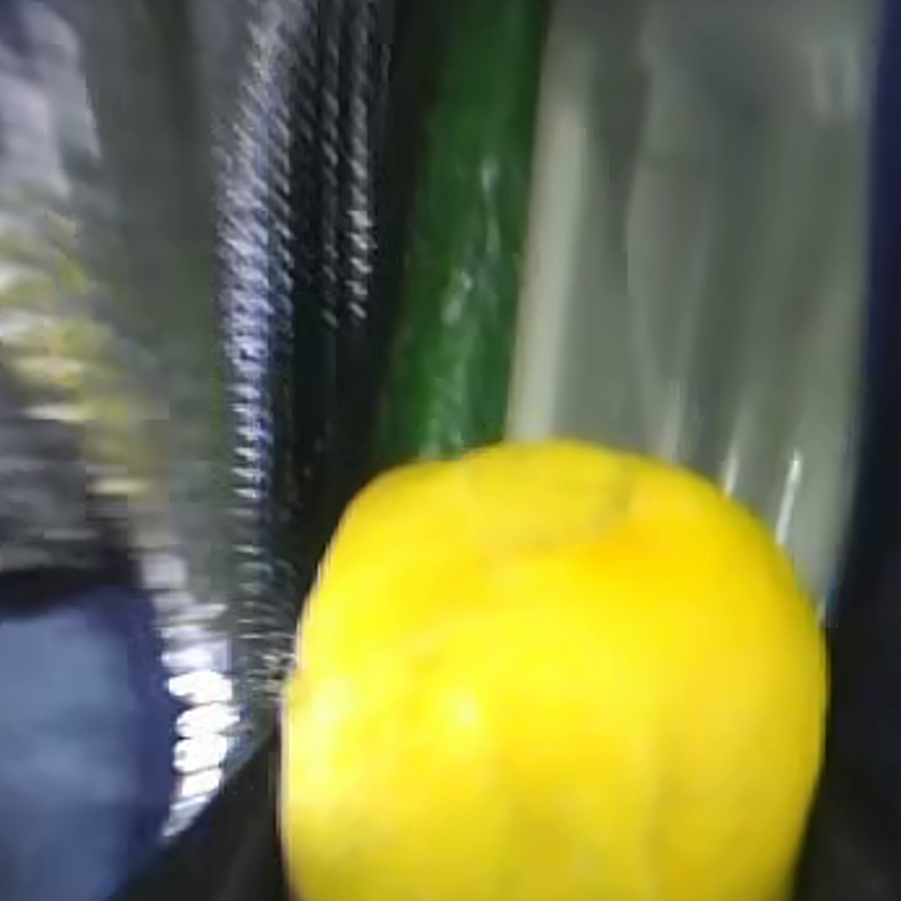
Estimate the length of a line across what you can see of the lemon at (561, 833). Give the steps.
Actual size ≈ 3.8 cm
Endpoints: (283, 783), (790, 875)
Size in pixels = sqrt((790 - 283)^2 + (875 - 783)^2) = 515 px
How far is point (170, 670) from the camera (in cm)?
15.2
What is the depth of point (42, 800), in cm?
16.3
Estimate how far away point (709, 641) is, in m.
0.089
